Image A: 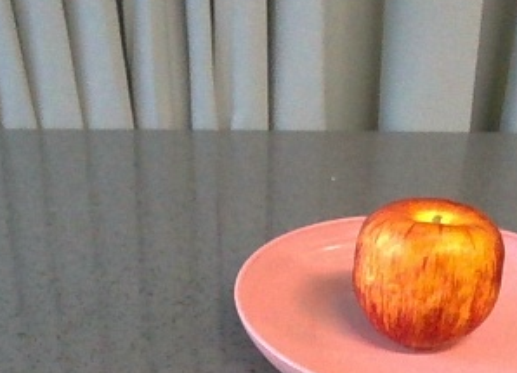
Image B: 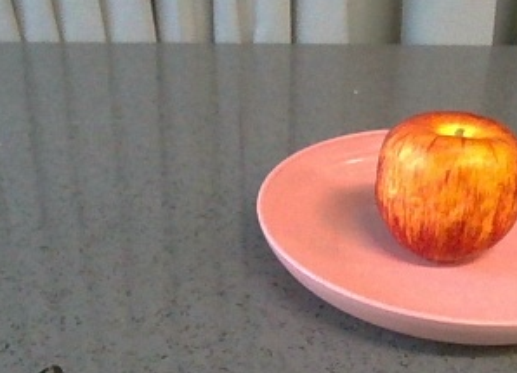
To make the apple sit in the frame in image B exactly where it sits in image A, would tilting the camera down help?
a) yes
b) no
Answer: b
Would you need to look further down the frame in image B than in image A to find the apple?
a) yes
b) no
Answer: b
